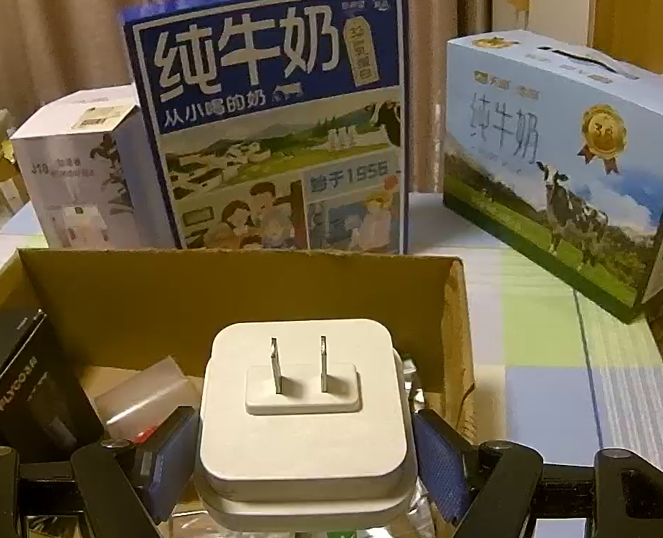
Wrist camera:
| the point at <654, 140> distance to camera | 35.8 cm. |
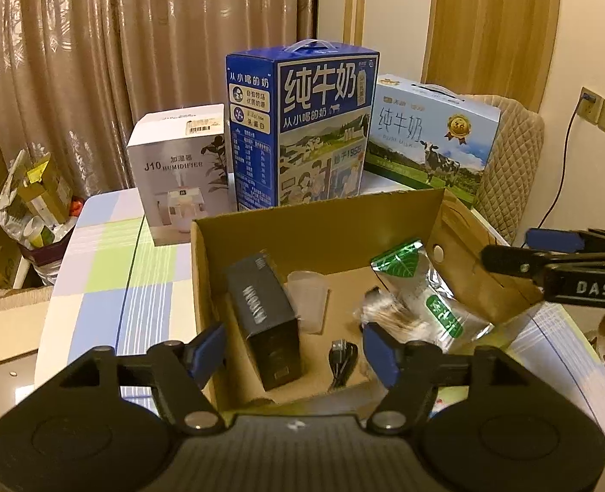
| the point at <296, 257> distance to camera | 40.5 cm. |
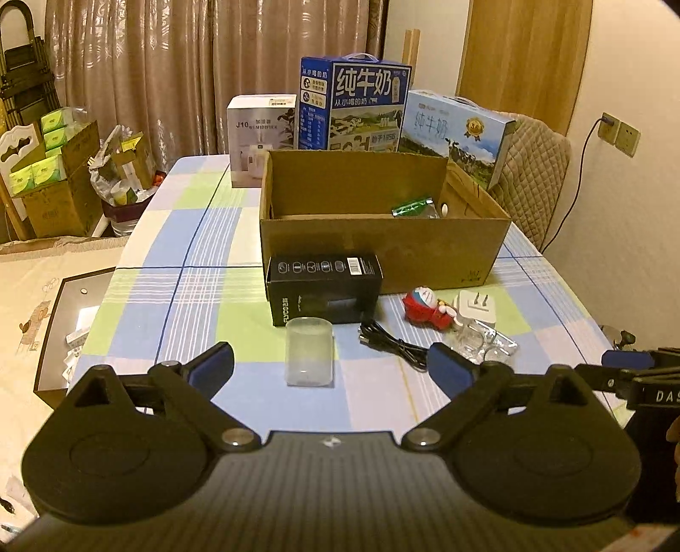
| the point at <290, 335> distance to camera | 37.2 cm. |
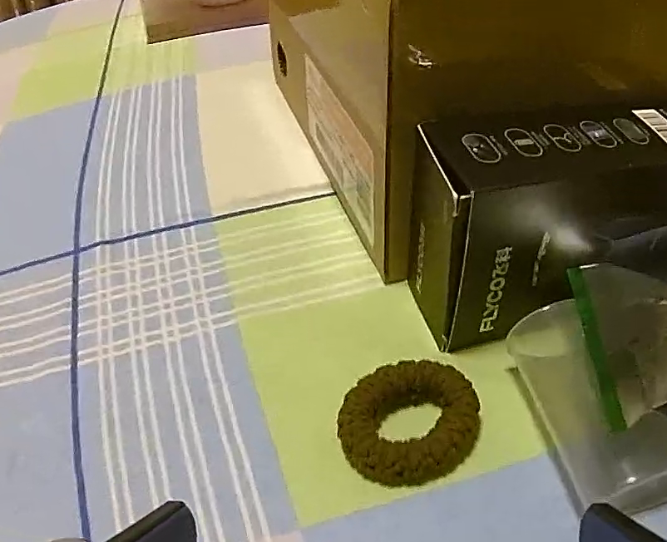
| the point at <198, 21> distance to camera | 47.7 cm. |
